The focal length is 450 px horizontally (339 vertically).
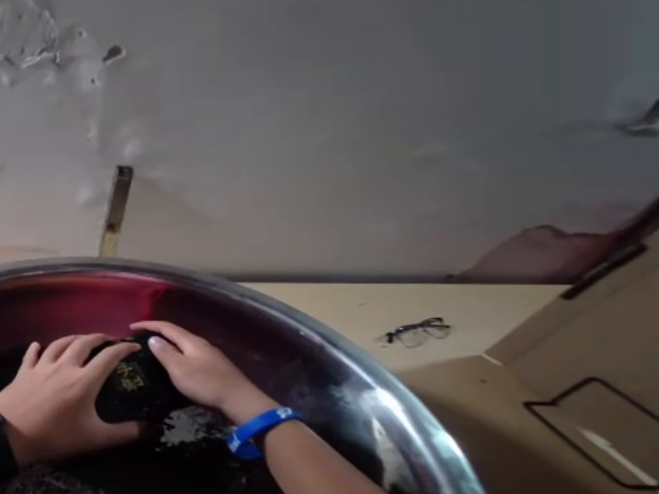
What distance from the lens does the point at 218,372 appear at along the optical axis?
37.0 cm

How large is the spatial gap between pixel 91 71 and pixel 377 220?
71.8 centimetres

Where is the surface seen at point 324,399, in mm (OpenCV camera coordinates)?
(-2, 221, 548)

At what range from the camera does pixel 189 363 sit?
0.370 metres

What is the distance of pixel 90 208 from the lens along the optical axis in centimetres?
72.0

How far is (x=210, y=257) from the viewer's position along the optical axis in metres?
0.926

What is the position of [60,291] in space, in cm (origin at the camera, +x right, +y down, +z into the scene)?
(-30.4, 7.2, 49.0)

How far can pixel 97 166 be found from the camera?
2.217ft

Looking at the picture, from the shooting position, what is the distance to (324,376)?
548mm

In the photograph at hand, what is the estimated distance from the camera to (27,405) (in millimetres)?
263

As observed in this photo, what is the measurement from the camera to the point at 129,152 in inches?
27.51

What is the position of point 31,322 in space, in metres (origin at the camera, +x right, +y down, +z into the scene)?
(-0.339, 0.125, 0.474)

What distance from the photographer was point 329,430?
53.4cm
